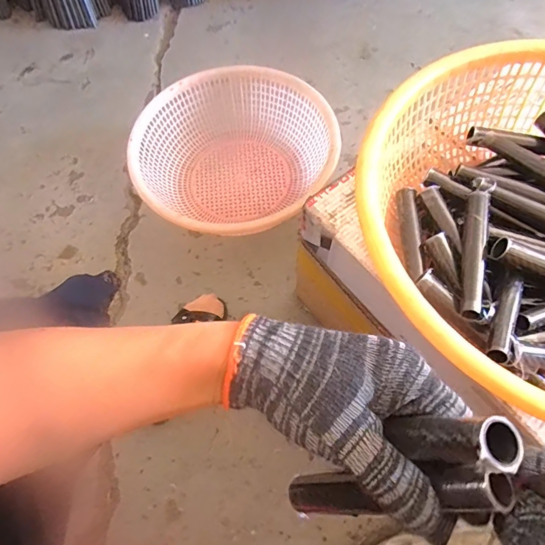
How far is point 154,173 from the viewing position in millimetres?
819

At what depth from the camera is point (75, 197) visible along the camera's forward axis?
88.6cm

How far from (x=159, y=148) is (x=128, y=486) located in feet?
2.096

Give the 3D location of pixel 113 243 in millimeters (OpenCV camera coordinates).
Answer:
(-331, -61, 831)

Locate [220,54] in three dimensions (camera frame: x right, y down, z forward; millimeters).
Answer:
(-138, -579, 1060)

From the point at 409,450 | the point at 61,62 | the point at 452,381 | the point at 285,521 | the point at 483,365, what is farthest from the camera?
the point at 61,62

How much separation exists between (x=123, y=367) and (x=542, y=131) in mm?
541

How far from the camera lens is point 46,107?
38.80 inches

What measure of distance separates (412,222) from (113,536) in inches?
25.11

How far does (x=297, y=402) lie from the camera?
0.629 feet

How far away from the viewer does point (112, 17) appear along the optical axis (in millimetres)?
1110

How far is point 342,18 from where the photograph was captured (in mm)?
1113

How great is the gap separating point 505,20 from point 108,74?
1.086 m

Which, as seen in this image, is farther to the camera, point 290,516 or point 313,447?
point 290,516

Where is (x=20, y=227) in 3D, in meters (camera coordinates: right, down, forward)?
(-0.537, -0.096, 0.848)

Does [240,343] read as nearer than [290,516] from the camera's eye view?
Yes

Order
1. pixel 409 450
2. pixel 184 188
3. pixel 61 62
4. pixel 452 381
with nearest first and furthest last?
pixel 409 450 → pixel 452 381 → pixel 184 188 → pixel 61 62

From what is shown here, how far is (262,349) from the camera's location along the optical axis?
204 mm

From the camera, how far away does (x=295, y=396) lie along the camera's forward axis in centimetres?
19.3

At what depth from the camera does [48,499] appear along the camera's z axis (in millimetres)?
353

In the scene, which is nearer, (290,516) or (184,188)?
(290,516)

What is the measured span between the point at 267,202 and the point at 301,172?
10.1cm

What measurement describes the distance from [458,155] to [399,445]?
0.438 m
